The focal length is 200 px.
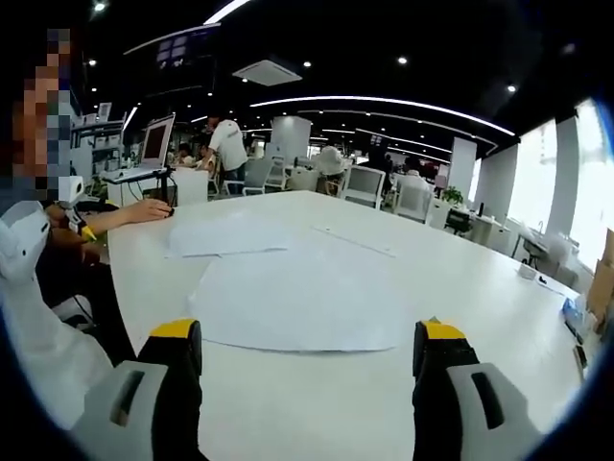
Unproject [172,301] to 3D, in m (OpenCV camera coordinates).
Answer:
(-0.210, 0.106, 0.251)

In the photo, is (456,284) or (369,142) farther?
(369,142)

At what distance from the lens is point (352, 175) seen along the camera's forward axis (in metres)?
2.26

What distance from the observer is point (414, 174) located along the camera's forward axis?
230.9 centimetres

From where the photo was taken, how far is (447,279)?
0.42 meters

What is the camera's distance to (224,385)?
0.504ft

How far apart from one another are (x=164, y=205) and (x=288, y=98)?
5.01 meters

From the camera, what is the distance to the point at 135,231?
0.43 metres

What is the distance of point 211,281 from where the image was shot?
31.7cm

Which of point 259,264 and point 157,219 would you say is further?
point 157,219

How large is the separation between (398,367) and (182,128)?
697.6 centimetres

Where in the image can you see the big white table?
[480,279]

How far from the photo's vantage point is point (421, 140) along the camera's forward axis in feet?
15.74

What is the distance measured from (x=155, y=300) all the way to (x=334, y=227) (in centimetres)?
57.0

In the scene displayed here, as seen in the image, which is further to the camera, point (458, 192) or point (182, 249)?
point (458, 192)

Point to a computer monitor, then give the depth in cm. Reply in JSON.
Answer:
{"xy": [156, 142], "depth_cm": 68.3}

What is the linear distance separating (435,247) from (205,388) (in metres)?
0.76

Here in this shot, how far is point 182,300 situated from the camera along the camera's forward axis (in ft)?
0.85

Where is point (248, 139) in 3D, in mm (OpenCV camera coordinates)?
(-1681, -2707, 5241)
